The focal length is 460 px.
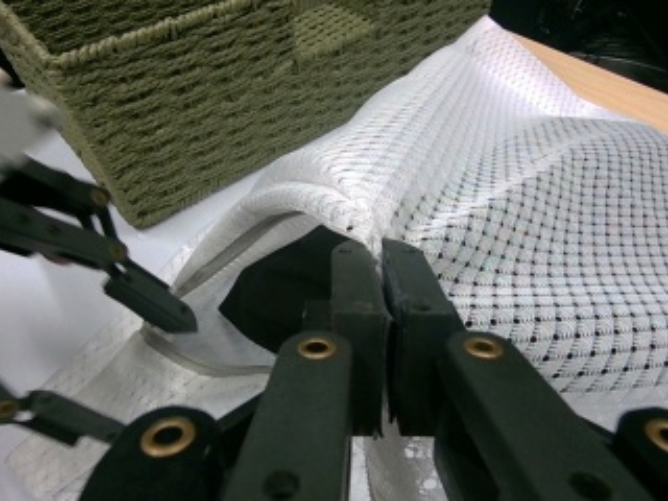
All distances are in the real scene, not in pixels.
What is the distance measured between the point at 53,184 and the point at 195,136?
133mm

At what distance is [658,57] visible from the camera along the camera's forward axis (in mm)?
1754

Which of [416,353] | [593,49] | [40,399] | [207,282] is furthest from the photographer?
[593,49]

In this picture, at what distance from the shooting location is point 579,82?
0.445 metres

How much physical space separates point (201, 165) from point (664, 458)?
306mm

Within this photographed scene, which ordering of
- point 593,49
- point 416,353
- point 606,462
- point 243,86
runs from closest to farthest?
point 606,462 → point 416,353 → point 243,86 → point 593,49

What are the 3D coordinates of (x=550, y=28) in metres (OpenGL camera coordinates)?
(0.849, 0.875, -1.772)

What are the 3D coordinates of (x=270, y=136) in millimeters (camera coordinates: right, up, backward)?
(-48, 86, -344)

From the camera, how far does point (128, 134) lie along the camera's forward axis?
27.0cm

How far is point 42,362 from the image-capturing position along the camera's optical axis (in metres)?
0.250

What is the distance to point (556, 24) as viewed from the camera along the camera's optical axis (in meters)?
1.764

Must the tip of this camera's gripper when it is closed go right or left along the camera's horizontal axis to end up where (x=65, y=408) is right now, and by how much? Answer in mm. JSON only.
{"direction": "left", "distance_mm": 108}

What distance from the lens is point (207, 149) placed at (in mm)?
312

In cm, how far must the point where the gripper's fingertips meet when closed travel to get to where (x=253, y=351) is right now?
13.9

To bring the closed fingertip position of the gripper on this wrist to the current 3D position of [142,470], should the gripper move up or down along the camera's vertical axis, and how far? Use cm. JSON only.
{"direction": "down", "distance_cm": 1.9}

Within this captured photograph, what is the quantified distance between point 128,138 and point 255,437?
0.856 ft

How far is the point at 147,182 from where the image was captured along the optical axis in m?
0.296

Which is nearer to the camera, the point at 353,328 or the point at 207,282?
the point at 353,328

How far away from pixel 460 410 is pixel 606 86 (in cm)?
48.5

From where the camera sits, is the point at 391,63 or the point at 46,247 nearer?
the point at 46,247

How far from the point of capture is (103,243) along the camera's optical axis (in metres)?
0.190

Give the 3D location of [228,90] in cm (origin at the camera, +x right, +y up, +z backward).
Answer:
(-6.9, 10.5, -29.7)

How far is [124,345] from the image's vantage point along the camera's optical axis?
0.832ft

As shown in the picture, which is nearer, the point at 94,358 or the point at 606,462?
the point at 606,462

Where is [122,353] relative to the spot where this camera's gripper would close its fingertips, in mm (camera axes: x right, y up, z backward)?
(-126, -51, -138)

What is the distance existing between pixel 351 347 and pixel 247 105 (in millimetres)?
275
